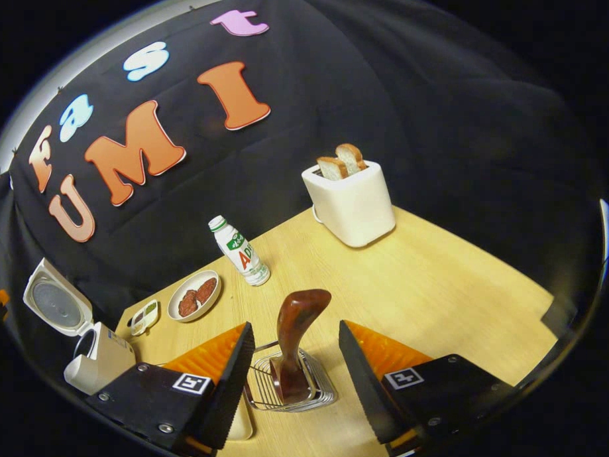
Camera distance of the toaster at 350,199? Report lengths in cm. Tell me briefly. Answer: Around 35.9 cm.
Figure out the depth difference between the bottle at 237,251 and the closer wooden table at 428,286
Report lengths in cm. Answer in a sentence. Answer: The bottle at 237,251 is farther by 14.3 cm.
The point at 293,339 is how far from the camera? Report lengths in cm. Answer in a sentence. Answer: The point at 293,339 sits about 12.4 cm away.
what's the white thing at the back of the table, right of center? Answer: a toaster with bread in it
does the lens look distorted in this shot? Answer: Yes, it's a wide fisheye-style view with curved edges and dark corners.
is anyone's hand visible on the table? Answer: no, no hand in view
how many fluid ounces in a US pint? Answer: 16 fl oz
